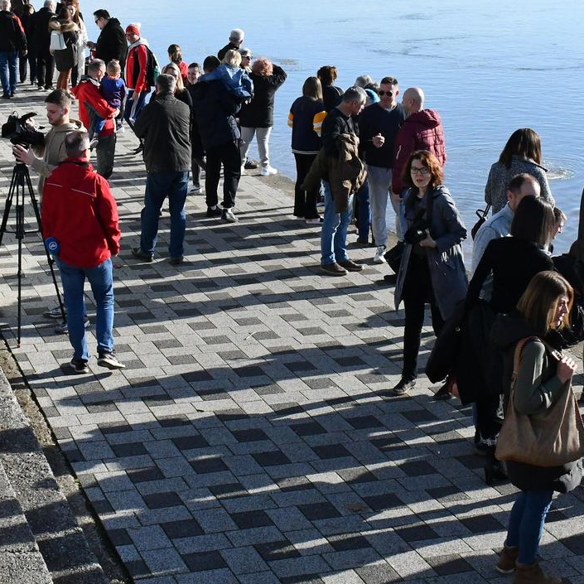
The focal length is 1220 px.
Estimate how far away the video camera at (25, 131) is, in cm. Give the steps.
Opposite edges: (1, 134), (44, 134)
True size ≈ 31.1 cm
Apparent size = 44 − 1 = 43 px
Distance from the camera = focal length × true size ÷ apparent size = 1220 × 31.1 ÷ 43 = 882.4 cm
